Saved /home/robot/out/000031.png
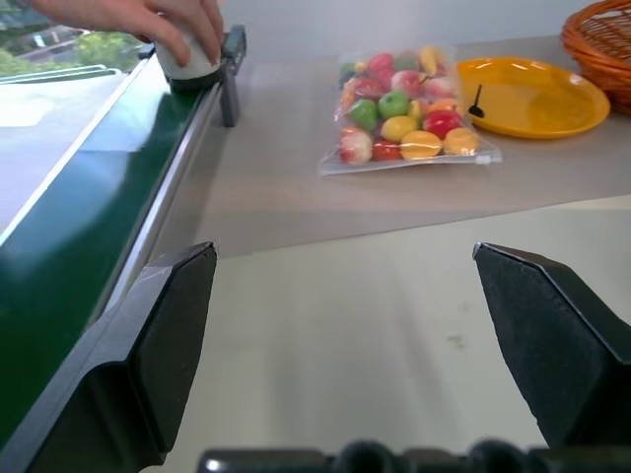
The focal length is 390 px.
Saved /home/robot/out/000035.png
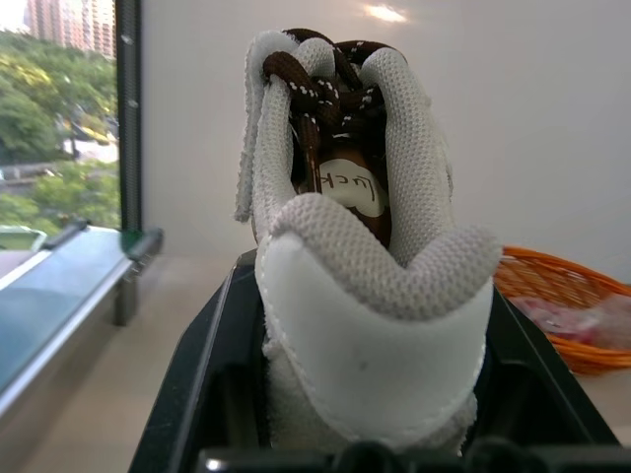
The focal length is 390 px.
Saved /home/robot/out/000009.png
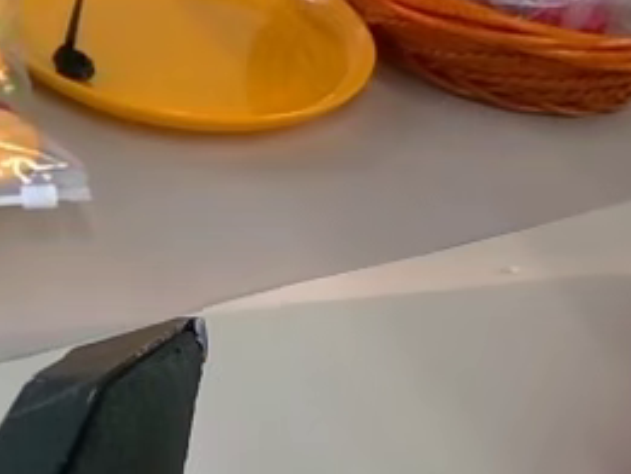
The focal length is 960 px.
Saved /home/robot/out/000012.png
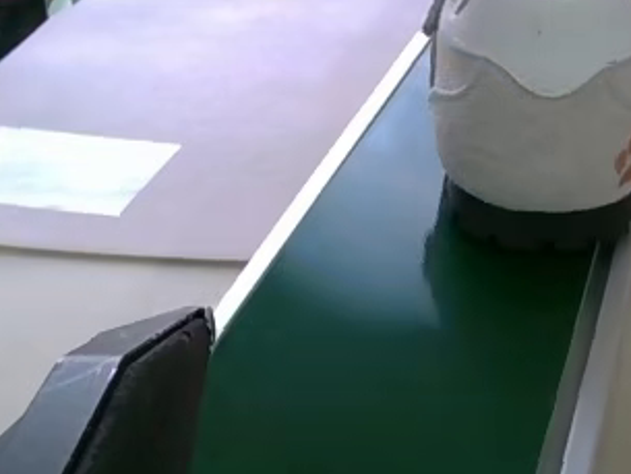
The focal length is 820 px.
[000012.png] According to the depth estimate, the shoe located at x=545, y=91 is 16.0 centimetres from the camera.
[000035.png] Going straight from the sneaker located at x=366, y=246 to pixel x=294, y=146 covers 4.1 centimetres.
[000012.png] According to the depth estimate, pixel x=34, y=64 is 47.0 centimetres from the camera.
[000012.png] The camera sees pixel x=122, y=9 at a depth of 52.5 centimetres.
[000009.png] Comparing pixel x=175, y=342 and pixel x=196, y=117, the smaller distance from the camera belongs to pixel x=175, y=342.
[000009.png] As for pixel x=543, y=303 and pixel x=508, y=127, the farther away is pixel x=508, y=127.
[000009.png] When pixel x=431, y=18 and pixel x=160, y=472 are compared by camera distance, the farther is pixel x=431, y=18.
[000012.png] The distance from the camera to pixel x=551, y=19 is 16.0 centimetres.
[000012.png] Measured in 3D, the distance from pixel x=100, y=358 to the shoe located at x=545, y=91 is 11.1 centimetres.
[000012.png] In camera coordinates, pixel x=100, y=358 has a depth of 8.0 centimetres.
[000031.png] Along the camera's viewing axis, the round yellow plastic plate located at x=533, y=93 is 47.8 centimetres out.
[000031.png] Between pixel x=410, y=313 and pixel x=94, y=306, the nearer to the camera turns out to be pixel x=94, y=306.
